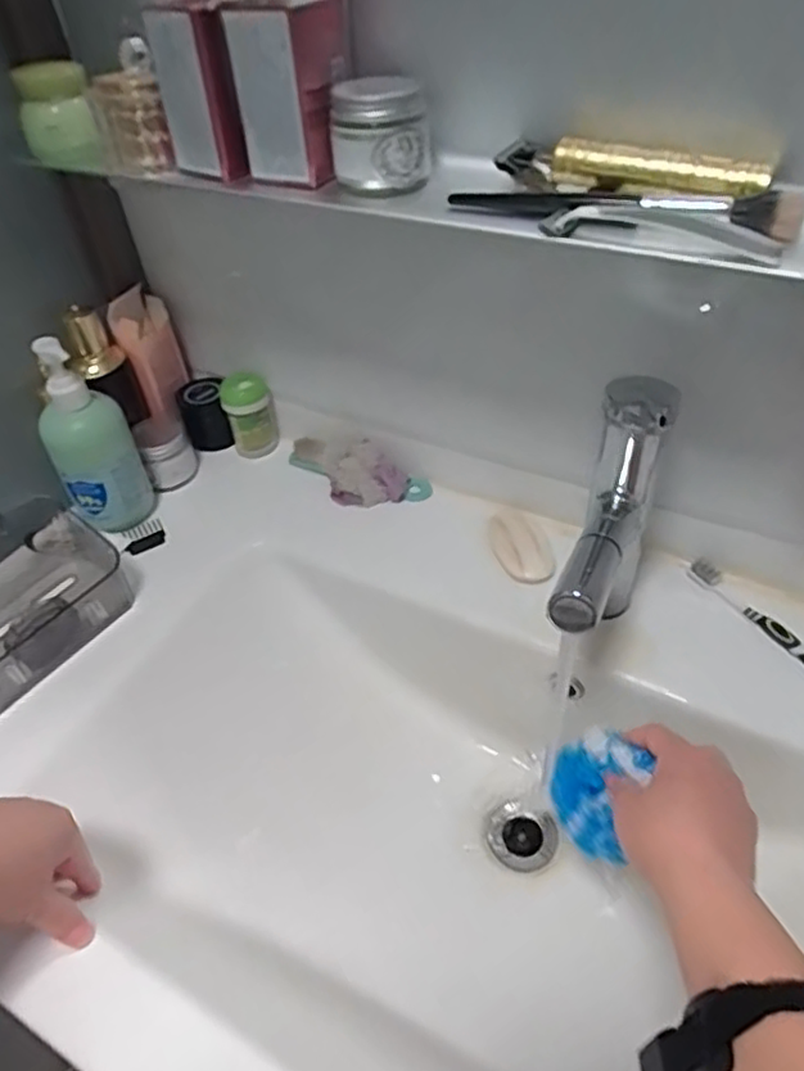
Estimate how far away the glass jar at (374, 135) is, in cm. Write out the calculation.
Endpoints: (380, 75), (380, 195)
Real size ≈ 7.5 cm
Size in pixels = 195 - 75 = 120 px
Focal length ≈ 730 px
Distance = focal length · real size / size in pixels = 730 · 7.5 / 120 = 45.6 cm
